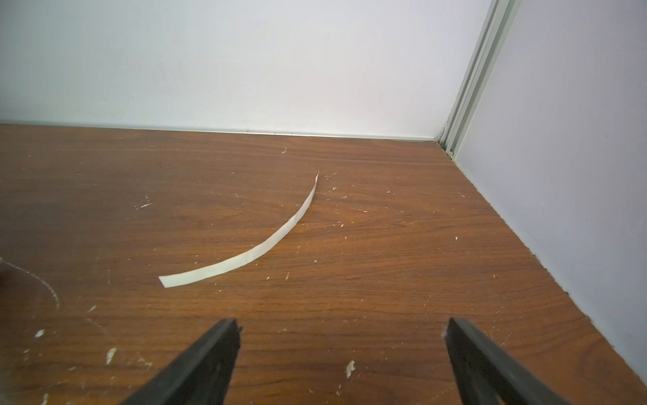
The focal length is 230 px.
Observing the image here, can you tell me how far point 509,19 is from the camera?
344 mm

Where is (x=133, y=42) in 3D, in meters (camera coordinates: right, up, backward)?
(-0.322, 0.243, -0.366)

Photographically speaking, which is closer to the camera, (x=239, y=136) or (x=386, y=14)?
(x=386, y=14)

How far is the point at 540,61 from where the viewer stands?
11.85 inches

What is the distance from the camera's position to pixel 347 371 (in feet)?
0.546

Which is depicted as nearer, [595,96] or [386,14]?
[595,96]

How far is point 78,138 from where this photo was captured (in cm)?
41.3

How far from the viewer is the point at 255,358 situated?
169 mm

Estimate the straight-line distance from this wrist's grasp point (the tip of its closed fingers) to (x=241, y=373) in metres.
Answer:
0.112

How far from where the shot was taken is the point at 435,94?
439mm

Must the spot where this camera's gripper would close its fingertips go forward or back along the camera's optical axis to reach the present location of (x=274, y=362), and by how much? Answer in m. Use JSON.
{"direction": "forward", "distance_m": 0.073}

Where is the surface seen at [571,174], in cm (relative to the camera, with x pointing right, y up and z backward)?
(27.9, 3.2, -26.5)

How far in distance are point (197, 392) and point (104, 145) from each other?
1.697ft

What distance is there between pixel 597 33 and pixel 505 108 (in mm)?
120

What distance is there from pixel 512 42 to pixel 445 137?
0.561 feet

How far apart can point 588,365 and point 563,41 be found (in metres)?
0.327

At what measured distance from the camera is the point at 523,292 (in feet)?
0.751

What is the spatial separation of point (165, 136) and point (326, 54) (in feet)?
1.125

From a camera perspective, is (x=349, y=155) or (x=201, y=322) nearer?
(x=201, y=322)

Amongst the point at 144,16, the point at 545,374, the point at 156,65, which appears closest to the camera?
the point at 545,374

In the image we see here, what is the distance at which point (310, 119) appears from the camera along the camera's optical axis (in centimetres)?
45.2

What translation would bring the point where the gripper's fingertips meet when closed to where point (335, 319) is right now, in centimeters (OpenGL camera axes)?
(0.2, -4.2, -9.9)

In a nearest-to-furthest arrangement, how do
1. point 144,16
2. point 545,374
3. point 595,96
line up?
point 545,374
point 595,96
point 144,16

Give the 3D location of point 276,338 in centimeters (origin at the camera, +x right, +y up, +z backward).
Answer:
(-4.4, -10.0, -18.0)

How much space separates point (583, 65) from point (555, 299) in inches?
9.52

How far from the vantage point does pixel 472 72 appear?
0.408m

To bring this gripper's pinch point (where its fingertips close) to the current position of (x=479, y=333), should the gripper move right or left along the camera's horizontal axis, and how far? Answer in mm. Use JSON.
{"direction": "right", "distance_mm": 54}
